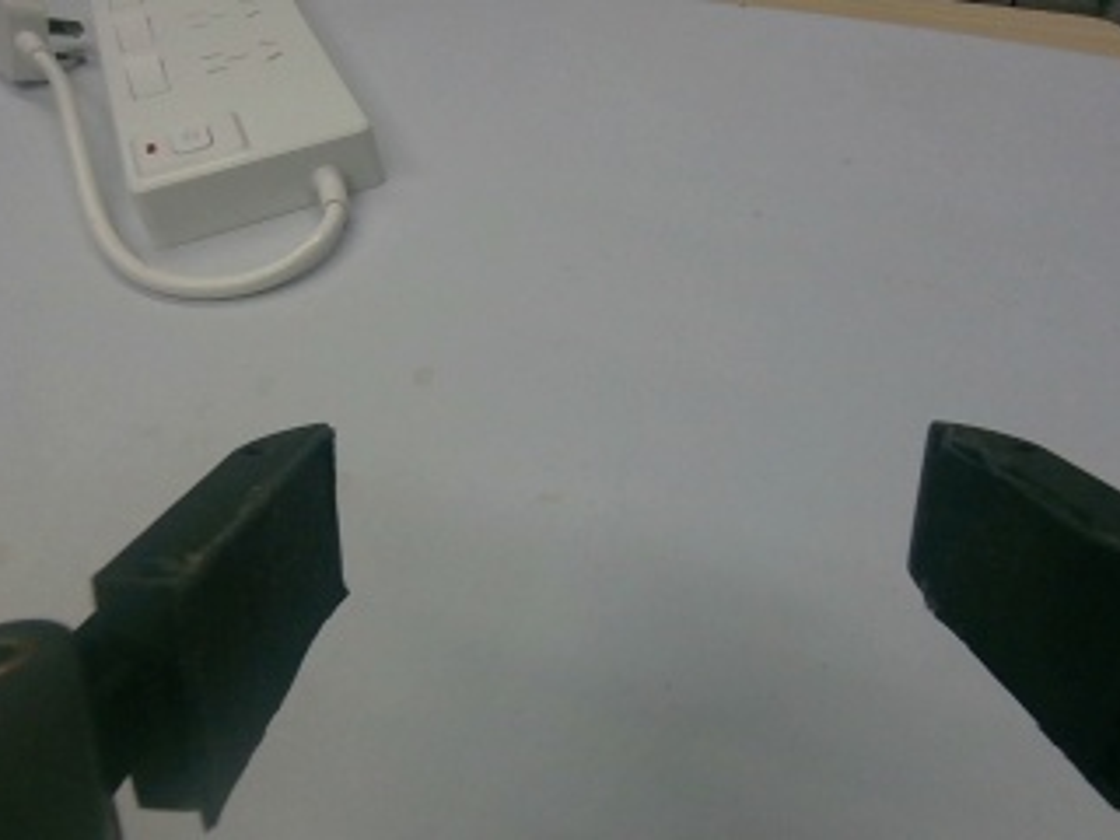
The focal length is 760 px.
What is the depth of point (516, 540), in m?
0.19
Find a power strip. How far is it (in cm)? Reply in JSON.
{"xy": [239, 113], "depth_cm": 28.3}
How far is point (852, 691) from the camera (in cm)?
16.8
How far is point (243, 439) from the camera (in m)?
0.22
